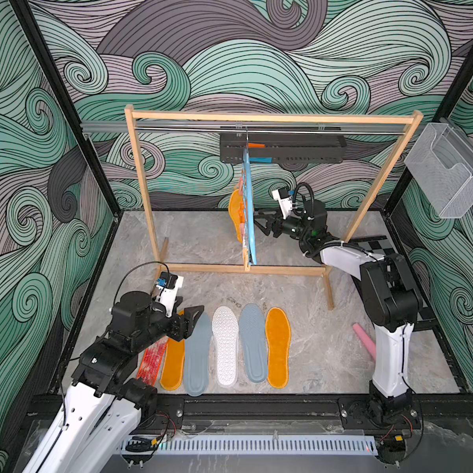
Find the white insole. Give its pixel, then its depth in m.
(225, 328), 0.897 m
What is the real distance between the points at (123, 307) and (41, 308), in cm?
46.5
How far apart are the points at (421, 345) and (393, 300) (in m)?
0.453
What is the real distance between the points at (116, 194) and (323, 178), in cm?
86.6
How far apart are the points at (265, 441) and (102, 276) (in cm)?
74.0
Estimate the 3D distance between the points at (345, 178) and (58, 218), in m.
1.042
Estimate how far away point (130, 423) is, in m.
0.612
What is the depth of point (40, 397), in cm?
79.7
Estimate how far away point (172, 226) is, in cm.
118.6
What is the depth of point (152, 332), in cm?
58.8
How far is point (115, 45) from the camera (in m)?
0.803
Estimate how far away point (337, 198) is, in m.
1.240
